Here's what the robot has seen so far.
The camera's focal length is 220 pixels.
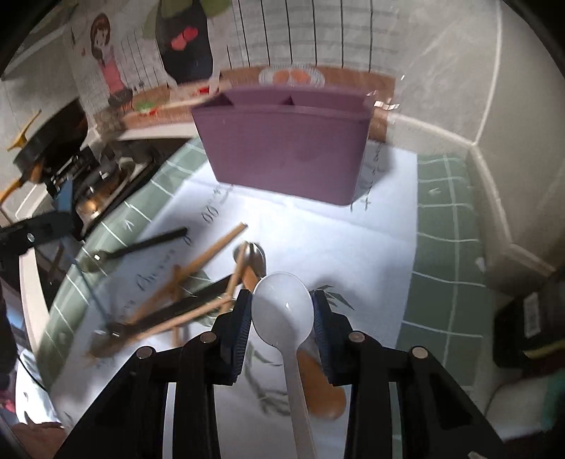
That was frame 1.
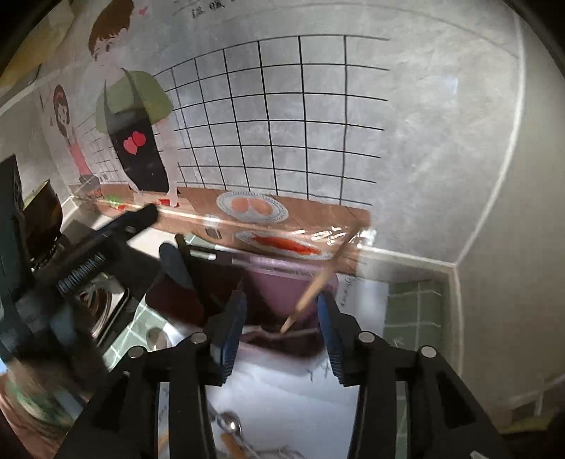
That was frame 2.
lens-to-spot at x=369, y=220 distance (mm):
252
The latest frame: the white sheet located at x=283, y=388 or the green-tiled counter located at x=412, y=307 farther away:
green-tiled counter
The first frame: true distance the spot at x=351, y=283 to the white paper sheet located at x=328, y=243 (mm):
45
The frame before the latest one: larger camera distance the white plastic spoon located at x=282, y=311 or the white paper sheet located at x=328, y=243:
white paper sheet
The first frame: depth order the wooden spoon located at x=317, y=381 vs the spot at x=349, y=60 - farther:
spot at x=349, y=60
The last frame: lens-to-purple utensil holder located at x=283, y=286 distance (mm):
217
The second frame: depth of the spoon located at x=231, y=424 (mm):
183
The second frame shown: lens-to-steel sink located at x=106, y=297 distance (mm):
313
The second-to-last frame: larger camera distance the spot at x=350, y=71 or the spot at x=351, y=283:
spot at x=350, y=71
